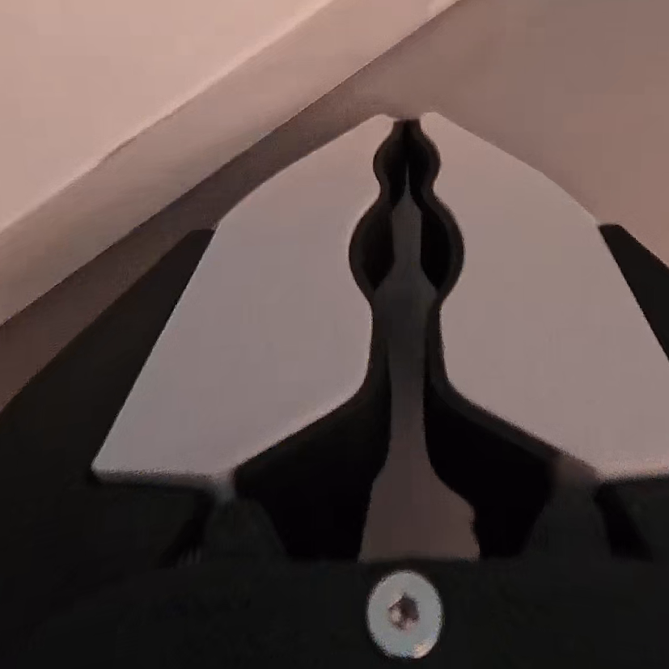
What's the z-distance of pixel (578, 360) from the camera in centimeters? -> 7.6 centimeters
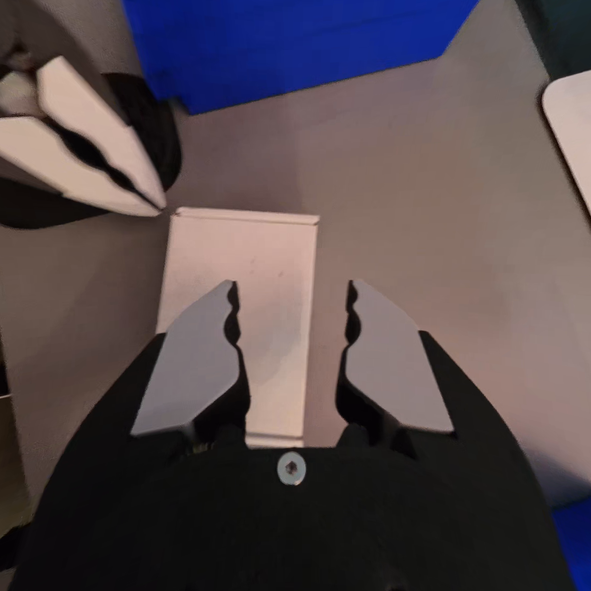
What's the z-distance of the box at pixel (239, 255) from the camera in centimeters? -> 17.7 centimeters
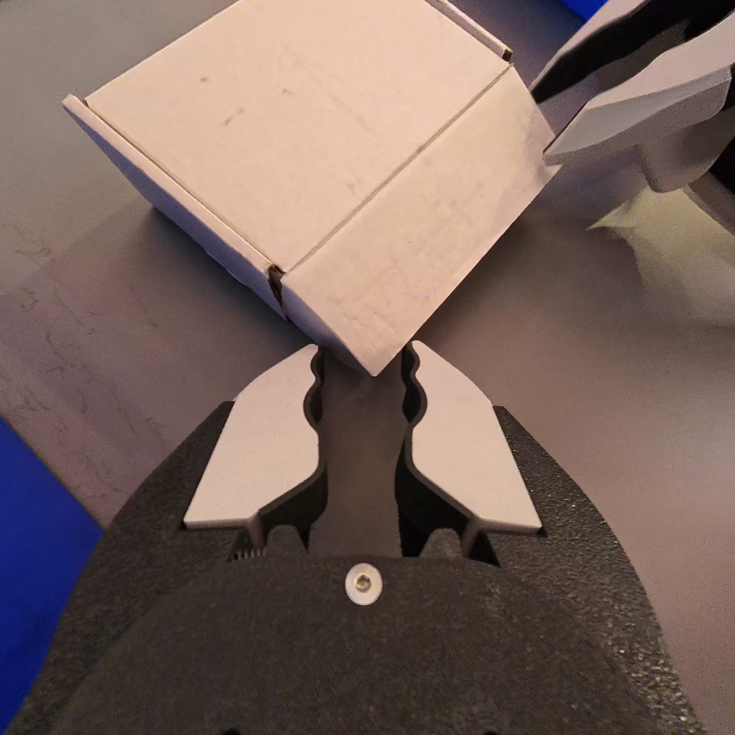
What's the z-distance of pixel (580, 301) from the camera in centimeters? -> 18.0 centimeters
